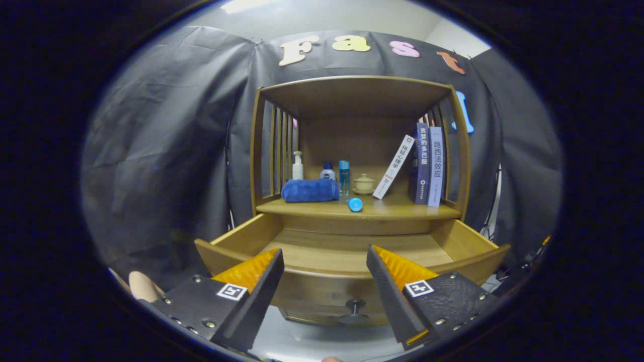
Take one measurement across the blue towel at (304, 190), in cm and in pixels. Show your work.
Actual size ≈ 16.5 cm
Edge pixels: (281, 191), (338, 189)
Apparent size = sqrt((338 - 281)^2 + (191 - 189)^2) = 57 px
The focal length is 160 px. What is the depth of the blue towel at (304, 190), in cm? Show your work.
Depth = focal length * actual size / apparent size = 160 * 16.5 / 57 = 46.3 cm
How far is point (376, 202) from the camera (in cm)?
47.3
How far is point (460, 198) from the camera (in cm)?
30.8
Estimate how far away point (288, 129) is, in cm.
58.7
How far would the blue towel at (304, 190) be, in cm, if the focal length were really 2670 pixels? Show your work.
Depth = focal length * actual size / apparent size = 2670 * 16.5 / 57 = 772.9 cm
